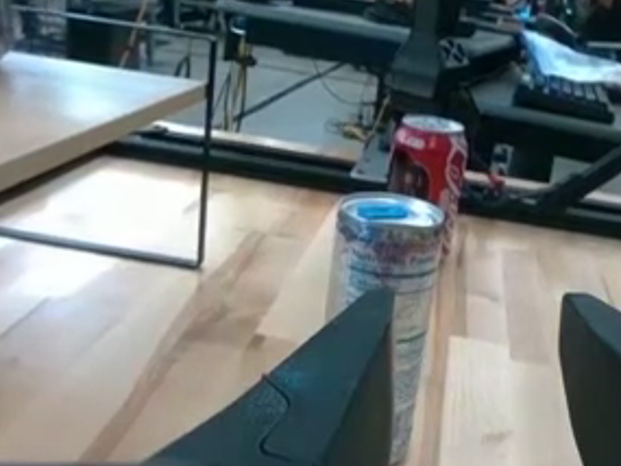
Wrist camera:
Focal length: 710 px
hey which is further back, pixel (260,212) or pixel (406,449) pixel (260,212)
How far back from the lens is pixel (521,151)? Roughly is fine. approximately 95 centimetres
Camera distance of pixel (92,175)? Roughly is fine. approximately 76 centimetres
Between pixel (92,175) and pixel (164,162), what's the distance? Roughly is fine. approximately 9 centimetres
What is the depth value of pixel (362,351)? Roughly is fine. approximately 8 centimetres
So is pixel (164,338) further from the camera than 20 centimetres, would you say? yes
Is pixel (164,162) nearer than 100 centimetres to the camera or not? yes
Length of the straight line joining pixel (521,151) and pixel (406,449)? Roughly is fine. approximately 66 centimetres
